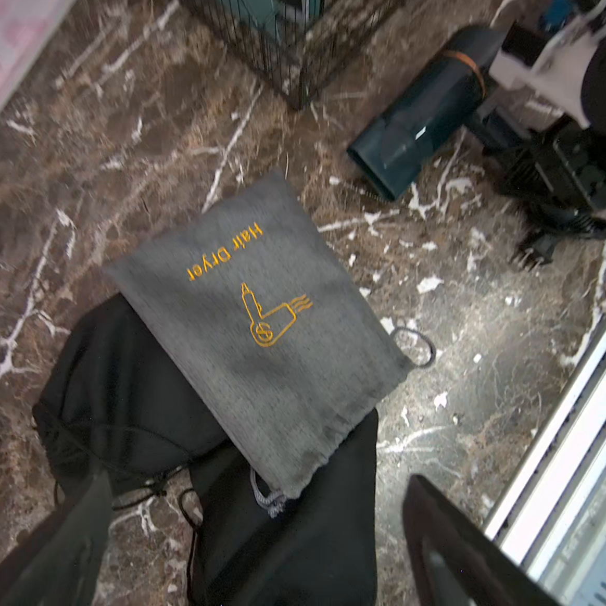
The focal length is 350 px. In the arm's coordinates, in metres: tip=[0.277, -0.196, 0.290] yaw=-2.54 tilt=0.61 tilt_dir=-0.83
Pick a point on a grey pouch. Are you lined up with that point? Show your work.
Grey pouch: at (239, 288)
Spot straight below the gripper: (276, 390)
Gap right in the picture ≈ -0.037 m
Gap up in the picture ≈ 0.087 m
Picture right, in the arm's axes = (cos(yaw), sin(yaw)) = (cos(-2.54), sin(-2.54)) = (-0.824, -0.566)
Picture up, in the arm's axes = (-sin(yaw), cos(yaw)) = (0.566, -0.824)
Move = gap right × picture right + gap up × picture up = -0.037 × (-0.824, -0.566) + 0.087 × (0.566, -0.824) = (0.080, -0.051) m
Target = tip + move = (0.277, -0.196) + (0.080, -0.051) = (0.357, -0.247) m
Length of the move = √(0.080² + (-0.051)²) = 0.095 m
Lined up (within 0.02 m)? 0.095 ≥ 0.02, so no
